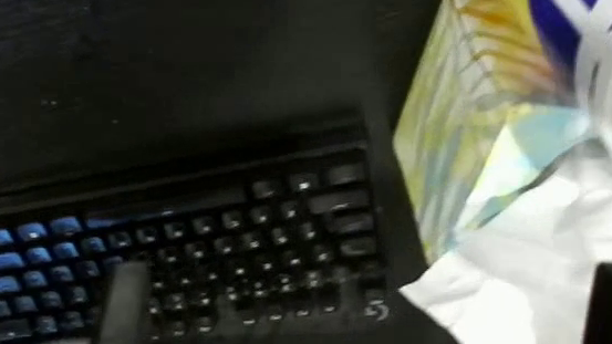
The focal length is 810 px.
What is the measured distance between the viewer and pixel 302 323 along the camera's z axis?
57.6 centimetres

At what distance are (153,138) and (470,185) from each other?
0.21m

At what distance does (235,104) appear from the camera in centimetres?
51.2

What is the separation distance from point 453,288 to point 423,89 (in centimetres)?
16.6

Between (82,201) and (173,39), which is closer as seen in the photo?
(173,39)

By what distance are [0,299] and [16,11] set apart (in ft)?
0.67

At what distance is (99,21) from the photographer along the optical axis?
1.538ft

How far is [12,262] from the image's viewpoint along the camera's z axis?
1.727ft

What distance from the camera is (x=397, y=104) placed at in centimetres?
52.6

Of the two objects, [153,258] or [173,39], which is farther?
[153,258]

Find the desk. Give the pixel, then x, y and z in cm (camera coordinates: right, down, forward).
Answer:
[173,13], at (-7.8, -9.2, 47.1)

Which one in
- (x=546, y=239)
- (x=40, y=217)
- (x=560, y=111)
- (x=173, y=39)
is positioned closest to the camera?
(x=546, y=239)

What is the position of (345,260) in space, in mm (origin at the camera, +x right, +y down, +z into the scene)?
(26, 60, 547)

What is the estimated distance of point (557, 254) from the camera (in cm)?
35.0

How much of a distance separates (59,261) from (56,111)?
103 millimetres

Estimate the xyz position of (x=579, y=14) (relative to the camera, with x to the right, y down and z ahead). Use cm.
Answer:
(10.2, -5.9, 32.2)

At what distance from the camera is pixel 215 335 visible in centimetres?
57.3

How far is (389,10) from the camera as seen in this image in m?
0.49
